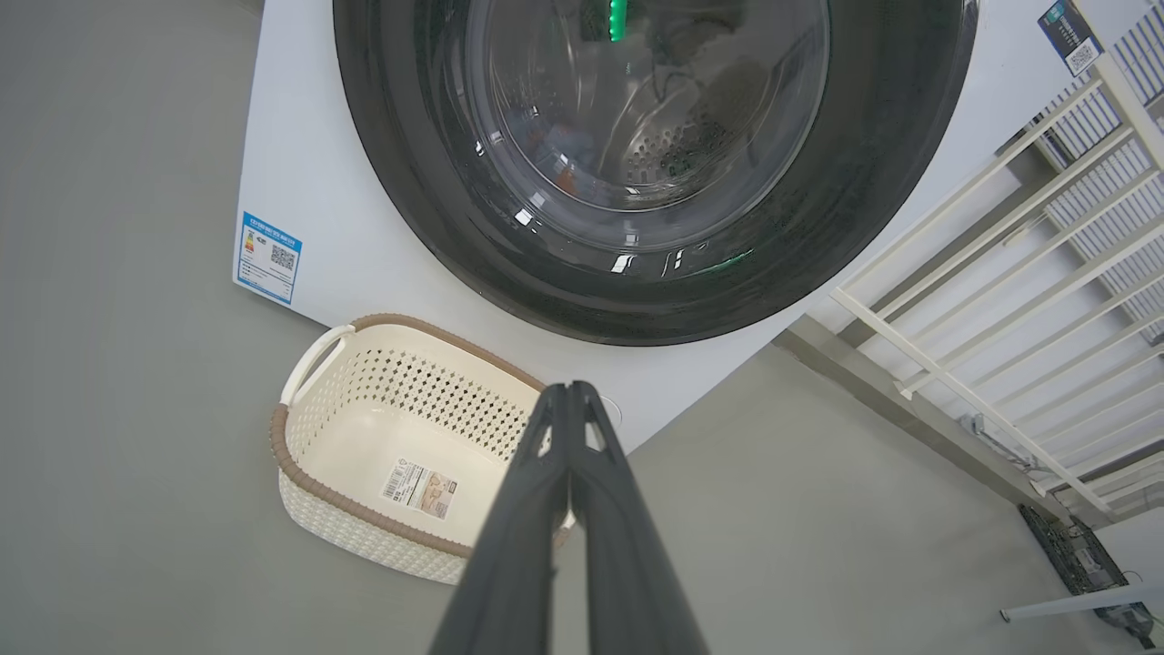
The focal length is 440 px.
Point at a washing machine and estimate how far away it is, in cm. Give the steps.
Location: (584, 178)
Edges: (237, 224), (908, 224)
Size in the image = 908 - 237 = 671 px
Actual size ≈ 67.7 cm
Depth = focal length · actual size / size in the image = 440 · 67.7 / 671 = 44.4 cm
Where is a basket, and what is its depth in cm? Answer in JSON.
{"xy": [397, 426], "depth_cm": 53.6}
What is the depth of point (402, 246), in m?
0.464
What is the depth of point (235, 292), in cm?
53.6
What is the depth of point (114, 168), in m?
0.556
